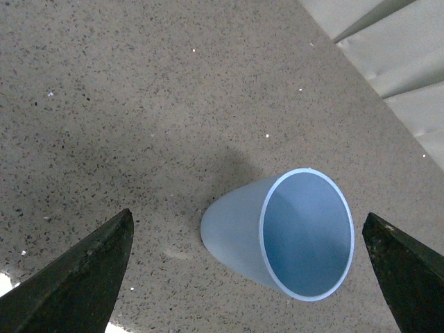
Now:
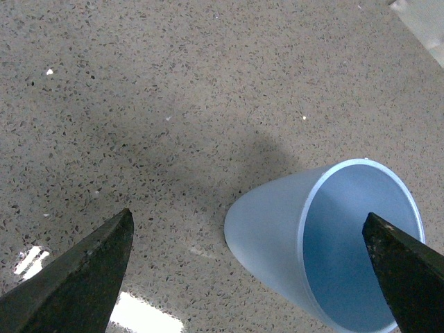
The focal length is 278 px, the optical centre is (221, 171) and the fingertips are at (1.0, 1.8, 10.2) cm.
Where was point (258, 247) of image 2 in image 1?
[229, 242]
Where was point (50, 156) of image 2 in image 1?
[51, 166]
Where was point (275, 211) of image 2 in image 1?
[242, 212]
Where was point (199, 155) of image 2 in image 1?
[179, 167]
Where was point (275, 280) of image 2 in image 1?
[244, 265]
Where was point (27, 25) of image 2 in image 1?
[31, 53]
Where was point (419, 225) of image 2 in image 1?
[351, 225]
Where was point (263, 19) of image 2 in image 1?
[232, 53]
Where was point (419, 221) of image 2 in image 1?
[351, 222]
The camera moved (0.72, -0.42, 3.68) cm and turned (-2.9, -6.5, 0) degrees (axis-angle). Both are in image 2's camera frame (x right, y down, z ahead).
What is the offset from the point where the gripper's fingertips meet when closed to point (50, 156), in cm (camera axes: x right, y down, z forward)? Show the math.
Same point in image 1: (51, 166)
Lens distortion: small
With the camera's turn undone = (51, 166) rotated by (2.9, 6.5, 0) degrees = (91, 153)
Shift in x = 91 - 50 = 41 px
Pixels from centre = 91 - 221 = -130 px
Depth = (focal length * move right - pixels from centre * move ahead) / shift = (278 * 0.72 - (-130) * 3.68) / 41 = (200.16 - (-478.4)) / 41 = 678.56 / 41 = 16.6 cm
Right of the camera = (x - centre x) * depth / focal length = (50 - 221) * 16.6 / 278 = -10.2 cm
Down from the camera = (y - centre y) * depth / focal length = (156 - 171) * 16.6 / 278 = -0.9 cm
From the fingertips = (right, down, depth) - fingertips = (-10.2, -0.9, 16.6) - (1.0, 1.8, 10.2) = (-11.2, -2.7, 6.4) cm
Would closing now pinch that exact spot? no
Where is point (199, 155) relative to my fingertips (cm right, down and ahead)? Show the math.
Same point in image 1: (179, 167)
Lens distortion: small
With the camera's turn undone = (179, 167) rotated by (2.9, 6.5, 0) degrees = (211, 153)
Shift in x = 211 - 199 = 12 px
Pixels from centre = 211 - 221 = -10 px
Depth = (focal length * move right - pixels from centre * move ahead) / shift = (278 * 0.72 - (-10) * 3.68) / 12 = (200.16 - (-36.8)) / 12 = 236.96 / 12 = 19.7 cm
Right of the camera = (x - centre x) * depth / focal length = (199 - 221) * 19.7 / 278 = -1.6 cm
Down from the camera = (y - centre y) * depth / focal length = (155 - 171) * 19.7 / 278 = -1.1 cm
From the fingertips = (right, down, depth) - fingertips = (-1.6, -1.1, 19.7) - (1.0, 1.8, 10.2) = (-2.6, -2.9, 9.5) cm
Would closing now pinch that exact spot? no
